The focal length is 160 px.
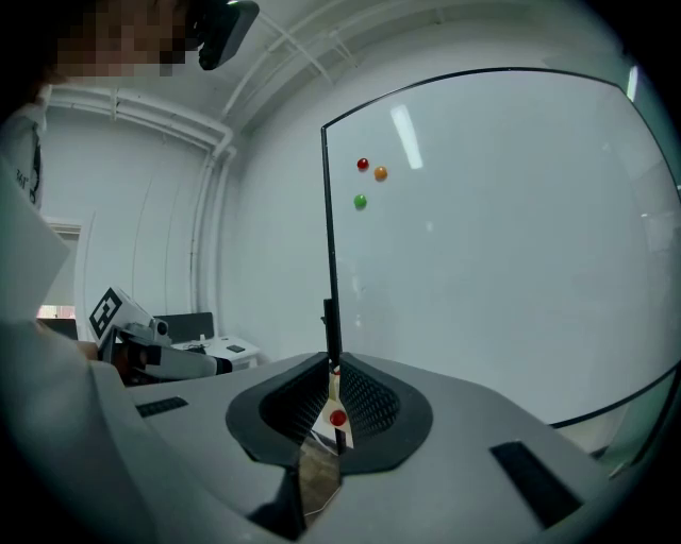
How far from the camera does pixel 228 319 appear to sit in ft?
4.539

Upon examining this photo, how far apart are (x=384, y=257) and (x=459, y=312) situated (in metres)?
0.177

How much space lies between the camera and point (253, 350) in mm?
1027

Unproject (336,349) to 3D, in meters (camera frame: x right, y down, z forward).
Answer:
(-0.003, 0.187, 0.373)

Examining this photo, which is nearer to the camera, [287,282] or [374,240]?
[374,240]

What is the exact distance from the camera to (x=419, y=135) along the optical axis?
0.908ft

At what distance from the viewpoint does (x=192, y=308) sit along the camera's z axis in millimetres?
1120

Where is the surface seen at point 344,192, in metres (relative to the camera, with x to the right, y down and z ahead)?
(0.016, -0.208, 0.389)

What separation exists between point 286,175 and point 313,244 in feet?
2.256

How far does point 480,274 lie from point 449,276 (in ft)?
0.180

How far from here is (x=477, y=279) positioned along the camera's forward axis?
226 millimetres

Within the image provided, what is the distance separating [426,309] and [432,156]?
0.316 meters

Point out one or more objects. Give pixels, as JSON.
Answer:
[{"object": "whiteboard", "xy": [499, 243]}]

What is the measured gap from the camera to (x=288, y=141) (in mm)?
1168

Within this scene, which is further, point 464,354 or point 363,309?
point 363,309

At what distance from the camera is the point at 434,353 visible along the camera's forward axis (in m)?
0.258

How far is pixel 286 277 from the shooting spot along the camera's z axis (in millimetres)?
1016

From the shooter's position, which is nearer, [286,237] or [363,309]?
[363,309]
